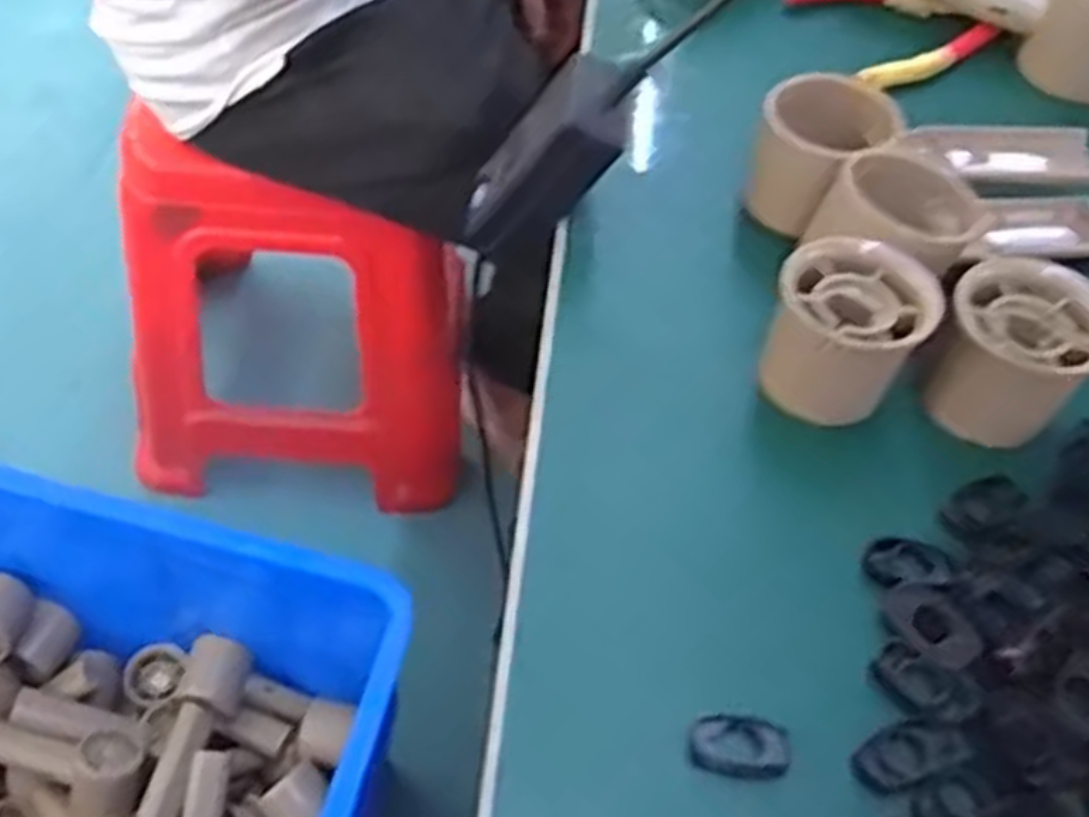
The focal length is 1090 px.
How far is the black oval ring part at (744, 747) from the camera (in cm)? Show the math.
Opposite edges: (686, 742), (791, 751)
Real size ≈ 3.4 cm
Size in the image = √((791 − 686)² + (751 − 742)²) = 105 px
Distance = focal length × real size / size in the image = 1090 × 3.4 / 105 = 35.3 cm
